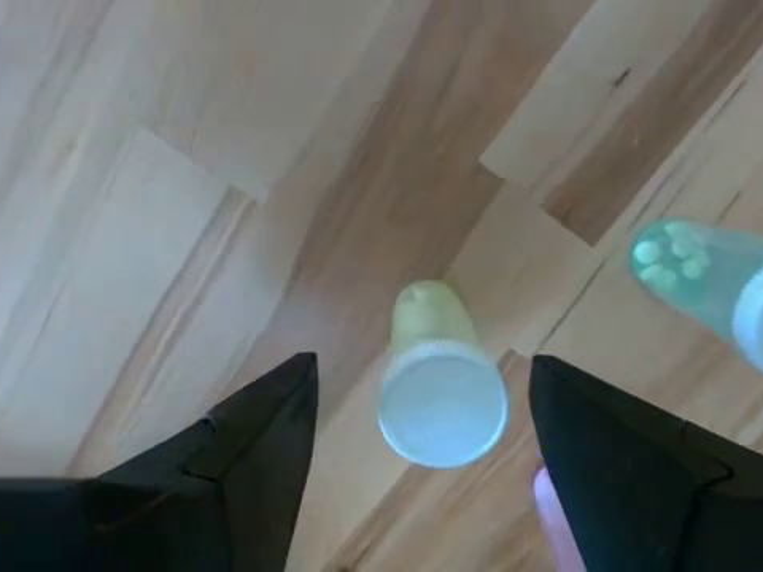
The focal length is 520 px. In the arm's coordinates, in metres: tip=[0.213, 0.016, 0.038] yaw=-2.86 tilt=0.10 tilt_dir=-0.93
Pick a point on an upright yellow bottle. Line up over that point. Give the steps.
Upright yellow bottle: at (441, 396)
Spot straight below the gripper: (434, 380)
Offset right in the picture: about 0.000 m
Offset up in the picture: about 0.001 m
Picture right, in the arm's axes = (cos(yaw), sin(yaw)) = (cos(-2.86), sin(-2.86)) = (-0.961, -0.278)
Picture up, in the arm's axes = (-sin(yaw), cos(yaw)) = (0.278, -0.961)
Move = offset right * picture right + offset up * picture up = 0.000 * (-0.961, -0.278) + 0.001 * (0.278, -0.961) = (0.000, -0.001) m
New position = tip + move = (0.213, 0.016) + (0.000, -0.001) = (0.213, 0.015) m
Distance to move = sqrt(0.000^2 + (-0.001)^2) = 0.001 m
Lined up already (within 0.02 m)? 0.001 < 0.02, so yes
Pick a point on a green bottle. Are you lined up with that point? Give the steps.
Green bottle: at (762, 299)
Spot straight below the gripper: (434, 380)
Offset right in the picture: about 0.063 m
Offset up in the picture: about 0.019 m
Picture right, in the arm's axes = (cos(yaw), sin(yaw)) = (cos(-2.86), sin(-2.86)) = (-0.961, -0.278)
Picture up, in the arm's axes = (-sin(yaw), cos(yaw)) = (0.278, -0.961)
Move = offset right * picture right + offset up * picture up = 0.063 * (-0.961, -0.278) + 0.019 * (0.278, -0.961) = (-0.055, -0.036) m
New position = tip + move = (0.213, 0.016) + (-0.055, -0.036) = (0.158, -0.020) m
Distance to move = sqrt((-0.055)^2 + (-0.036)^2) = 0.066 m
Lined up (within 0.02 m)? 0.066 >= 0.02, so no
